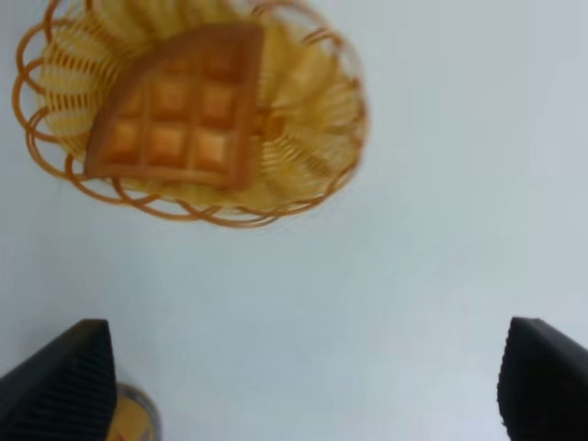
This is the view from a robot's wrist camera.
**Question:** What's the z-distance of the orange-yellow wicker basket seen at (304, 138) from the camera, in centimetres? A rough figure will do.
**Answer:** About 32 cm.

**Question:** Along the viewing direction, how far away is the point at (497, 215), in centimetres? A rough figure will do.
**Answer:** Roughly 34 cm.

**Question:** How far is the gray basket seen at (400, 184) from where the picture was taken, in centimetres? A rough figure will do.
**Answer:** I don't see a gray basket.

